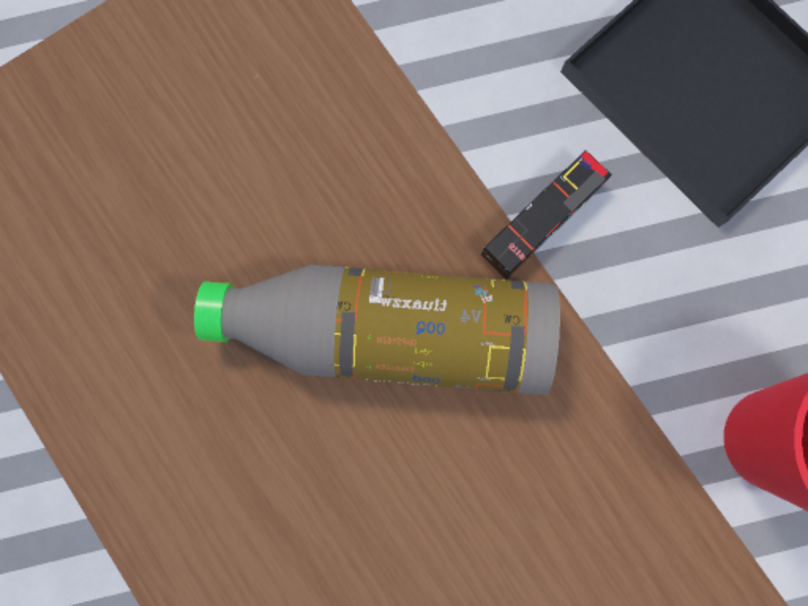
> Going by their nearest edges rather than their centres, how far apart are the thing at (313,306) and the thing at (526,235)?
~0.7cm.
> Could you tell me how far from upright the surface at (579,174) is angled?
~90 degrees.
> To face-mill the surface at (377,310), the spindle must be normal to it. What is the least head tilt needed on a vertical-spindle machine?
~9 degrees.
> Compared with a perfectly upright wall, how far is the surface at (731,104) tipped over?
~90 degrees.
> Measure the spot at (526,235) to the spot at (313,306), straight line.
~12.1cm.
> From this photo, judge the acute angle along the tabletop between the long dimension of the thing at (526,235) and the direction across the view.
~44 degrees.
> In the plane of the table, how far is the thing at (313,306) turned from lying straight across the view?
~5 degrees.
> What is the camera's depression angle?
~81 degrees.
